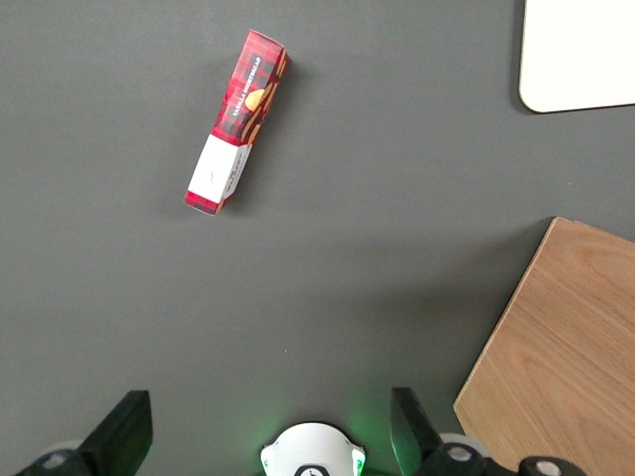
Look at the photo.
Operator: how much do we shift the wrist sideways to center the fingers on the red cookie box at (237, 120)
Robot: Left: 5.5 centimeters
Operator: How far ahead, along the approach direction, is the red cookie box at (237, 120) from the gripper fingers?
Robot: 33.4 centimeters
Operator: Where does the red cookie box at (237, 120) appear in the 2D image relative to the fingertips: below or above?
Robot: Above
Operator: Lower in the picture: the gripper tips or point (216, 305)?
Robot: The gripper tips
